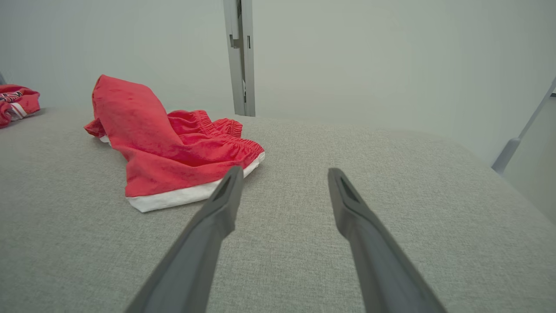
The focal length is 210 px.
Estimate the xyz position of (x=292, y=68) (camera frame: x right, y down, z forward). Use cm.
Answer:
(4.6, -28.1, 68.0)

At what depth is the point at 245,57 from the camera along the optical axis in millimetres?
682

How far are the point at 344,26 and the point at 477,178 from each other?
0.509m

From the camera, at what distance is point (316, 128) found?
1.402ft

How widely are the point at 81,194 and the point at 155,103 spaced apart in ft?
0.466

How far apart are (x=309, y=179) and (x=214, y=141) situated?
0.131m

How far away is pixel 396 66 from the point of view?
2.109 ft

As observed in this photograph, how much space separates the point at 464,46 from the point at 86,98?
4.304ft

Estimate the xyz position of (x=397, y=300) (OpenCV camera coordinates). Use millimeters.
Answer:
(31, 37, 53)

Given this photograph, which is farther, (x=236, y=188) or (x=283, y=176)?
(x=283, y=176)

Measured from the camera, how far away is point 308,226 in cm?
22.2

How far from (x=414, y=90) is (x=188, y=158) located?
0.720m

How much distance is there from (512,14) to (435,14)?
20.6 cm

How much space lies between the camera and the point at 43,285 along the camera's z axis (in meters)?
0.170

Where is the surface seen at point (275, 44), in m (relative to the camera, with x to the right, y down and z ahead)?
(-0.007, -0.340, 0.651)

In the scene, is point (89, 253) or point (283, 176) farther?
point (283, 176)

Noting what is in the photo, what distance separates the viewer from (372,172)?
11.76 inches

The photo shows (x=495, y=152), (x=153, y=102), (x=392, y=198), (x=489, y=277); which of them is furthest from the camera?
(x=495, y=152)

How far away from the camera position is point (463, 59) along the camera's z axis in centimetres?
60.9

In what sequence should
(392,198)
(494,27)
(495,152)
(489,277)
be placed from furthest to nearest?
(495,152), (494,27), (392,198), (489,277)

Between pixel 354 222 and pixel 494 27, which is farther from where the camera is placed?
pixel 494 27

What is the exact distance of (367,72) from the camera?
26.04 inches

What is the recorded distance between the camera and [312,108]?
29.36 inches
